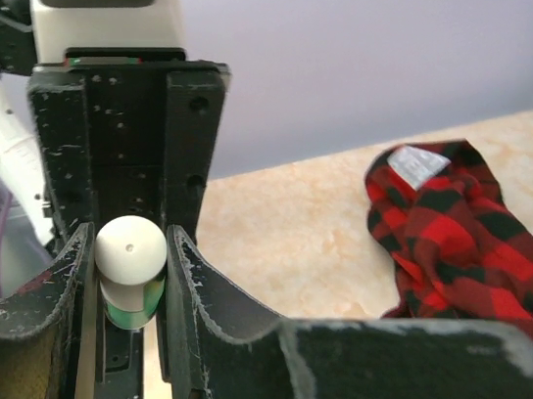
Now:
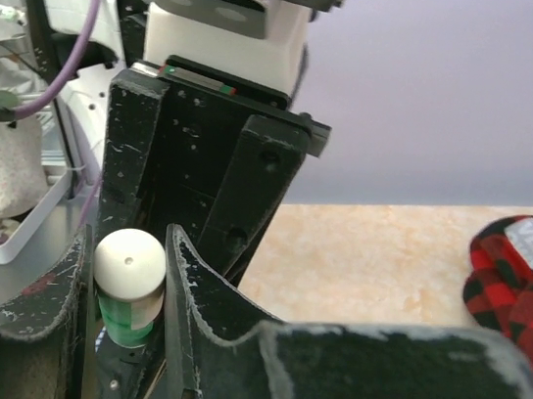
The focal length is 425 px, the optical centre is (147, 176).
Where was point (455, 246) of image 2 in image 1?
[353, 186]
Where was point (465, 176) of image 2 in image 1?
[350, 123]
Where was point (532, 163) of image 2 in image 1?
[398, 101]
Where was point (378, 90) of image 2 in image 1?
[260, 59]
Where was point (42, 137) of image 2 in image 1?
out of view
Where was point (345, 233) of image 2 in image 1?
[260, 196]
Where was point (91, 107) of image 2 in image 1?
out of view
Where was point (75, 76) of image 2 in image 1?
out of view
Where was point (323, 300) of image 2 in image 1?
[253, 262]
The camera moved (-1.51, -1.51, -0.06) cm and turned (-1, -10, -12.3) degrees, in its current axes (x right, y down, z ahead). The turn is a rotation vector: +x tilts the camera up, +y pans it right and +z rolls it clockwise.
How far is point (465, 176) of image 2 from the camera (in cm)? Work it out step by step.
Match in image 1: (350, 123)
Lens distortion: too large to triangulate
Depth ≈ 68.8 cm
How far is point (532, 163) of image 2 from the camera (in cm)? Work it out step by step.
Match in image 1: (398, 101)
Lens distortion: too large to triangulate
Depth ≈ 65.1 cm
